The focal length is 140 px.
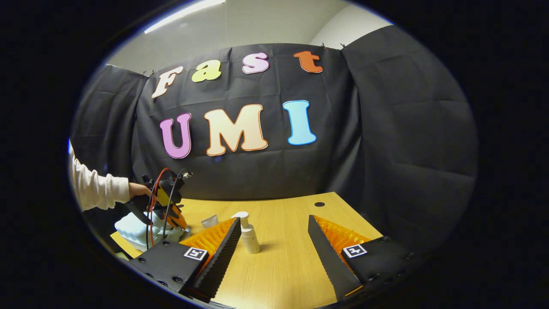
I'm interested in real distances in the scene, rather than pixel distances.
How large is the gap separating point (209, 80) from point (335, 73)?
900 millimetres

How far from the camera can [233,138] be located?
77.1 centimetres

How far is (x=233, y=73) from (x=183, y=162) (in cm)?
76.8

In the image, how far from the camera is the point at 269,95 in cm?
76.5

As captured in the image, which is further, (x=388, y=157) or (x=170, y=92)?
(x=170, y=92)

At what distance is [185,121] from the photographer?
2.323ft

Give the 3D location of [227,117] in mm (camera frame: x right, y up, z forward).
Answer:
(-287, 287, 758)

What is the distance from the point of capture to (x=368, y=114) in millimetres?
689

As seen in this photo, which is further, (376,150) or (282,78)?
(282,78)

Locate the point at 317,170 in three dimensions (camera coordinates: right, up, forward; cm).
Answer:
(26.2, -7.8, 80.3)

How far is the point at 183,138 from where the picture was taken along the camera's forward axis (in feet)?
2.387

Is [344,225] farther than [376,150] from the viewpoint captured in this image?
No

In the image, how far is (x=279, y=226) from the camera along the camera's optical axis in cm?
52.6

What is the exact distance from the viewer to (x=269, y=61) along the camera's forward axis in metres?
0.734

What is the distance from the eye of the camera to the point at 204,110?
744mm

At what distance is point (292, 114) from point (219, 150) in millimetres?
496

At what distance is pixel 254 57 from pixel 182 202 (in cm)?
132.2
